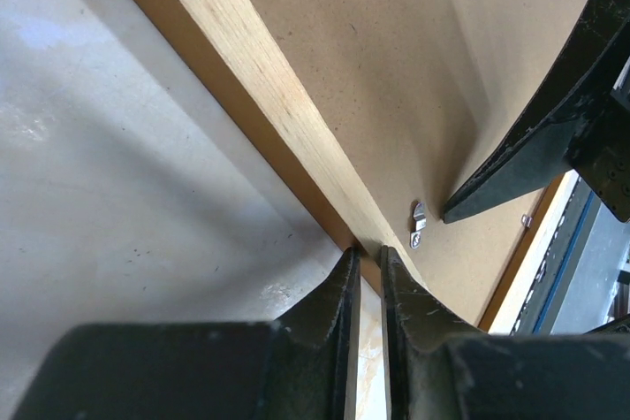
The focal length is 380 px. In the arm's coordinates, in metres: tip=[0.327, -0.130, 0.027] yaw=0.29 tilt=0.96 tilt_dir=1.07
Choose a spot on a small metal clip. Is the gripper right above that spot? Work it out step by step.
Small metal clip: pixel (420, 216)
Spot straight below the gripper: (370, 257)
Error right in the picture ≈ 0.044 m
Error up in the picture ≈ 0.007 m
Picture right, in the arm's axes = (cos(yaw), sin(yaw)) = (cos(0.29), sin(0.29)) = (0.958, 0.286)
Picture up, in the arm's axes = (-sin(yaw), cos(yaw)) = (-0.286, 0.958)
Move = error right · picture right + error up · picture up = 0.044 · (0.958, 0.286) + 0.007 · (-0.286, 0.958) = (0.040, 0.019) m
Goal = tip + move = (0.327, -0.130) + (0.040, 0.019) = (0.367, -0.111) m
Distance to move = √(0.040² + 0.019²) = 0.044 m
Lined up (within 0.02 m)? 0.044 ≥ 0.02, so no
